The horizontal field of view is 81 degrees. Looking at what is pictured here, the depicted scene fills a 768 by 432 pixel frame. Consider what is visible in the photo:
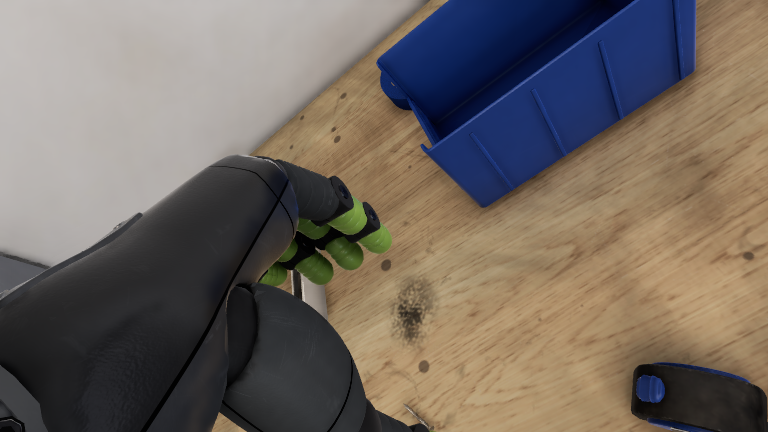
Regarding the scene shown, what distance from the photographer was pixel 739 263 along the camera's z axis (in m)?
0.334

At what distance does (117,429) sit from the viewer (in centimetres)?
6.5

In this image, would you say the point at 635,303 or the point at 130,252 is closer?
the point at 130,252

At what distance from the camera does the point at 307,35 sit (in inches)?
25.76

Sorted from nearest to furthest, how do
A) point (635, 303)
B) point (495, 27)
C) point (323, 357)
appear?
point (323, 357) < point (635, 303) < point (495, 27)

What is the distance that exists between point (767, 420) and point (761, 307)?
7.4 cm

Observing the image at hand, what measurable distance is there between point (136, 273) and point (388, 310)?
419 millimetres

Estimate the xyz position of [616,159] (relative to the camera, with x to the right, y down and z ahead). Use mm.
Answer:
(214, -52, 417)

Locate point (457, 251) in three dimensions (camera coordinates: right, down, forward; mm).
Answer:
(76, 37, 469)

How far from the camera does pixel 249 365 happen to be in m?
0.092

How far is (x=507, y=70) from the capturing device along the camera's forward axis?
1.721 feet

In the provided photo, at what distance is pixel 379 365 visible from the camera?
465mm

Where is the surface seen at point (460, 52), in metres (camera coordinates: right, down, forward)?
(0.083, -0.177, 0.490)

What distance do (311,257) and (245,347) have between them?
0.124 metres

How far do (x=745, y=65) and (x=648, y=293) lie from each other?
21.7cm

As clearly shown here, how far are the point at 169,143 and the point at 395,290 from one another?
1.495ft

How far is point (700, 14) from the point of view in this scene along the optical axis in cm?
43.0

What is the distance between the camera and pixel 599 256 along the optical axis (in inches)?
15.36

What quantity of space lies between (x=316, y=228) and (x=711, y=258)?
0.313 metres

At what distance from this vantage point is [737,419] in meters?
0.255

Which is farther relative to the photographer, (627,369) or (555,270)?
(555,270)

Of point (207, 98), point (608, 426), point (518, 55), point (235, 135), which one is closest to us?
point (608, 426)
